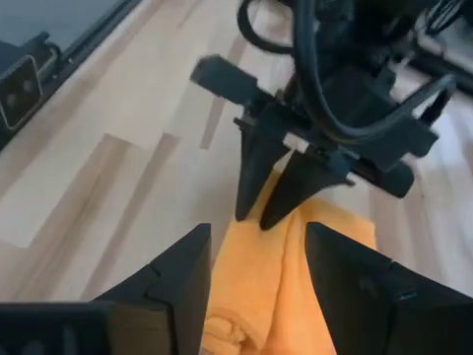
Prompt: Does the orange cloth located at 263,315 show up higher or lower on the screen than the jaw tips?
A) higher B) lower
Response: B

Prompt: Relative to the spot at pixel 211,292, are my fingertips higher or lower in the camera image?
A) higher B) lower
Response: A

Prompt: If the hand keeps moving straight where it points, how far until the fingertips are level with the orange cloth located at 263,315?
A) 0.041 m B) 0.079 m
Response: B

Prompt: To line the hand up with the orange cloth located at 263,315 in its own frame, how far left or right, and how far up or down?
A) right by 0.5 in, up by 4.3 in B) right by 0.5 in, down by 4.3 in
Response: B

